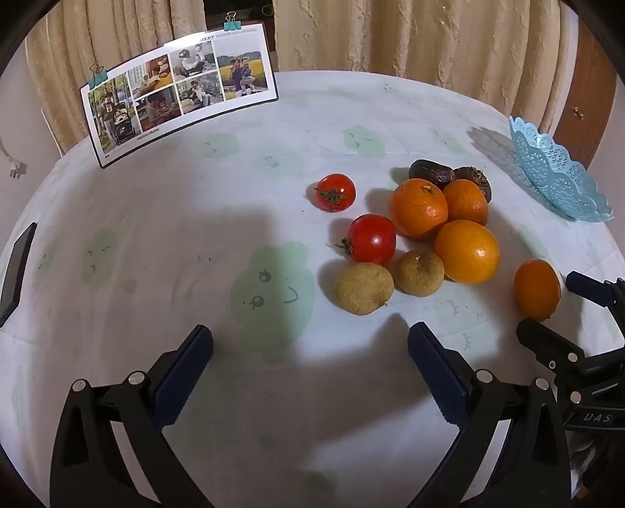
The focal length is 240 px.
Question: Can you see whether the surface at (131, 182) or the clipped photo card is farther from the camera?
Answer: The clipped photo card.

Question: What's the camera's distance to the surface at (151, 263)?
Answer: 13.7 cm.

